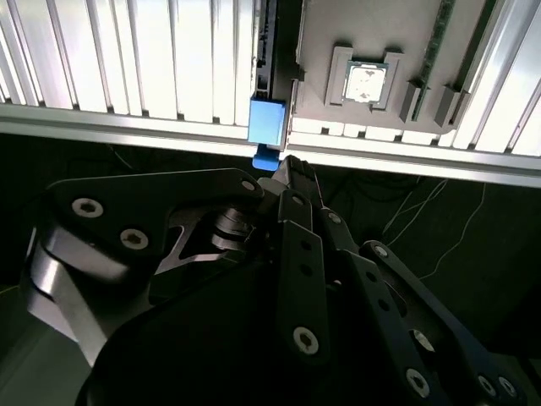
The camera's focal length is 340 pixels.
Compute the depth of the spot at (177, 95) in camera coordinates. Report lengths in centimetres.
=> 35.5 centimetres
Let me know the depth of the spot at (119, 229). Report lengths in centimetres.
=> 7.4 centimetres
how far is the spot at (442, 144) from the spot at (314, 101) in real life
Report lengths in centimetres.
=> 14.9 centimetres
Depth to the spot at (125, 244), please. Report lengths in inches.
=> 2.8 inches
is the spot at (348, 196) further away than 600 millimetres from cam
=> Yes
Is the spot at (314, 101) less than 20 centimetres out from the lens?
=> No
